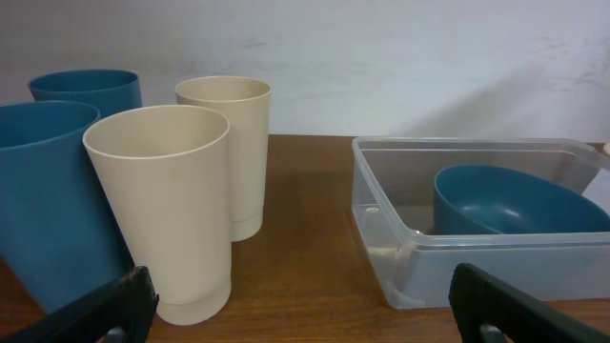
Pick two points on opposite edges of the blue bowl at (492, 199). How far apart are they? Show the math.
Physical size ≈ 16.9 cm
Edge pixels: (435, 200), (589, 200)
Size in pixels = 589 - 435 = 154 px
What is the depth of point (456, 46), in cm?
57.1
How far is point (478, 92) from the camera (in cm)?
62.0
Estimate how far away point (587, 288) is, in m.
0.290
